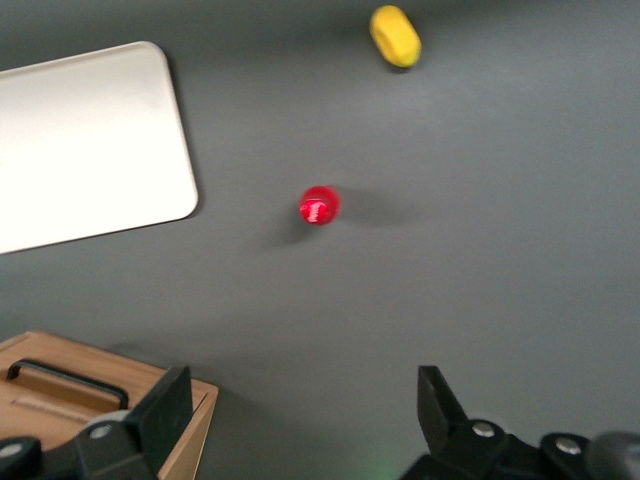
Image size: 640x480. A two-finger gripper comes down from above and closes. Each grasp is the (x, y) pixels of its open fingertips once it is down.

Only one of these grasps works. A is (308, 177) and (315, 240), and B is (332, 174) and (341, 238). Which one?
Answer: A

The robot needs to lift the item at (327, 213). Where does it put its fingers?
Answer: [[294, 203], [342, 210]]

